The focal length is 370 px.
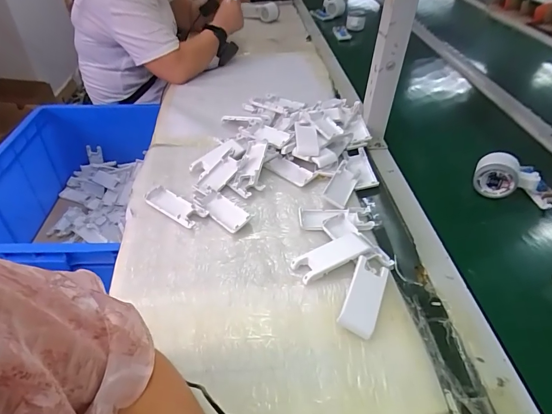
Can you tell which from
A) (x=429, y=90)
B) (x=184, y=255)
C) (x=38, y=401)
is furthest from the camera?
(x=429, y=90)

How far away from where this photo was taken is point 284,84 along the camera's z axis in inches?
36.43

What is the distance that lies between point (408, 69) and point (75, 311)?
1164 mm

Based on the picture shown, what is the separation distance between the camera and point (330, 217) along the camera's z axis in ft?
1.77

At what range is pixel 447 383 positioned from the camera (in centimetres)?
39.1

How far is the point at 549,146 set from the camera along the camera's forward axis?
0.79m

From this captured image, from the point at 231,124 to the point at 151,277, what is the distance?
0.39 meters

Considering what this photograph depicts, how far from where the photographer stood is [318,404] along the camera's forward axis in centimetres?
35.9

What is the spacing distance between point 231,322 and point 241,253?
107mm

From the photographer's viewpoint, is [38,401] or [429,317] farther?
[429,317]

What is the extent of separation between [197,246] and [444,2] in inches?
87.88

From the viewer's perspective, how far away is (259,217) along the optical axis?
0.55m

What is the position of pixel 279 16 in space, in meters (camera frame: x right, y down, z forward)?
(0.010, -0.678, 1.315)

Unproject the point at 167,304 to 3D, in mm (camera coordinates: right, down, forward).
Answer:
(-130, 116, 427)

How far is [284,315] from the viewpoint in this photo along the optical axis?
16.82 inches

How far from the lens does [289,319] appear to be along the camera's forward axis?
42.4 centimetres

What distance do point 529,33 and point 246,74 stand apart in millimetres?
1132

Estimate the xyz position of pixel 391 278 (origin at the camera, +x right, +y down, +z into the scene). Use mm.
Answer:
(140, 88, 467)

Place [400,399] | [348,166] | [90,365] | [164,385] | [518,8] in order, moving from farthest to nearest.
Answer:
[518,8] > [348,166] > [400,399] > [164,385] > [90,365]

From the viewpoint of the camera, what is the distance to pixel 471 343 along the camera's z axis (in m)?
0.43

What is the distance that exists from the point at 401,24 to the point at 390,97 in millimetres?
129

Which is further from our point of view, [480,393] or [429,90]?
[429,90]
